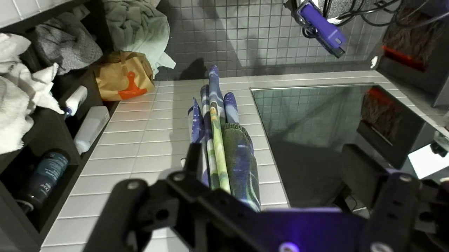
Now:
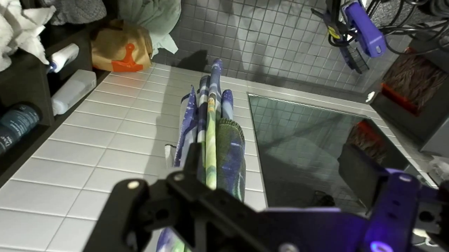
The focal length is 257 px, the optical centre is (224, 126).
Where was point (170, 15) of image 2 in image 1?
[161, 35]
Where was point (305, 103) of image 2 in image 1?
[309, 84]
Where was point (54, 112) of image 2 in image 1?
[79, 152]
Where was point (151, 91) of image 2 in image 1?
[160, 110]
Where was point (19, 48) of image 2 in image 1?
[37, 106]
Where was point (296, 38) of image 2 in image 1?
[285, 24]
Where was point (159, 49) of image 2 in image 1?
[158, 68]
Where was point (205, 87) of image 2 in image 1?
[205, 97]
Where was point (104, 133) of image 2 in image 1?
[126, 160]
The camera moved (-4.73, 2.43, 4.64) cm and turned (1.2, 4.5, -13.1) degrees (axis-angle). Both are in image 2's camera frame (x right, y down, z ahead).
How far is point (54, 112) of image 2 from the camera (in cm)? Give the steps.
Match in image 1: (79, 152)
Lens distortion: small
Without the rotation = (79, 152) rotated by (-1.2, -4.5, 13.1) degrees = (48, 121)
Disparity in y = 121 - 112 = 9 px, too small to triangulate
Depth by eye ~ 72.0 cm
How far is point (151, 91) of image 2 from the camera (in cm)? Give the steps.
Match in image 1: (160, 110)
Lens distortion: small
Without the rotation = (160, 110) rotated by (-1.2, -4.5, 13.1) degrees = (143, 98)
Disparity in x = 143 - 151 = -8 px, too small to triangulate
Depth by eye ~ 105.2 cm
